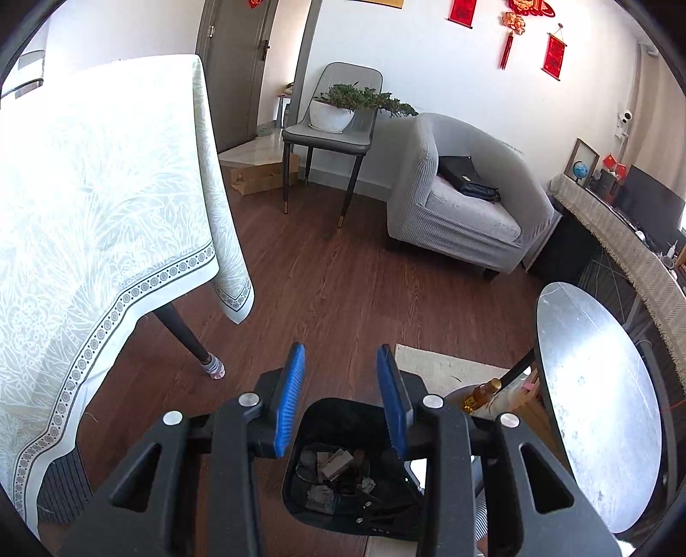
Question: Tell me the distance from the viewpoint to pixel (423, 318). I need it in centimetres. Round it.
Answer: 97cm.

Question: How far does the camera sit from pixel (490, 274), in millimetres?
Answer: 1234mm.

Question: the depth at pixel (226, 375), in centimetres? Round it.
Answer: 66cm.

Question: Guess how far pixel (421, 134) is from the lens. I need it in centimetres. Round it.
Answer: 88cm.

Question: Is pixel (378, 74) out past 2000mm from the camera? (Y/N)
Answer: N.

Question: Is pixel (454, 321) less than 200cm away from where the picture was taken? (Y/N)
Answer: Y.

